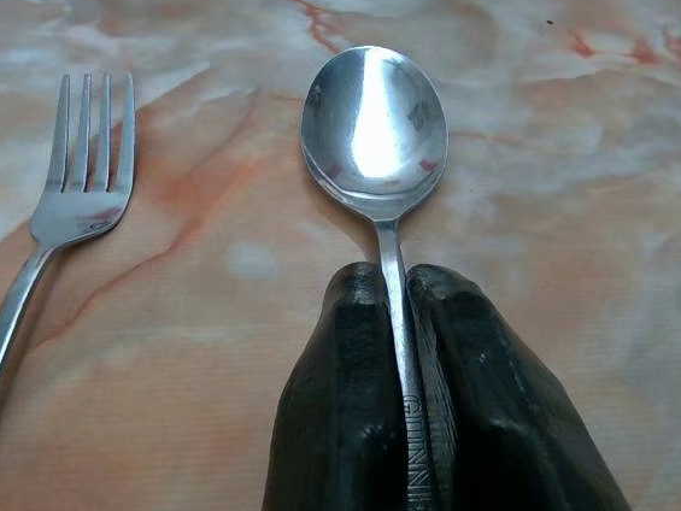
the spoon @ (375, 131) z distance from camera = 5.4 inches
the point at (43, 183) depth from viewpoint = 5.1 inches
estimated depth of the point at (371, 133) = 5.4 inches
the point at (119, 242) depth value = 4.6 inches
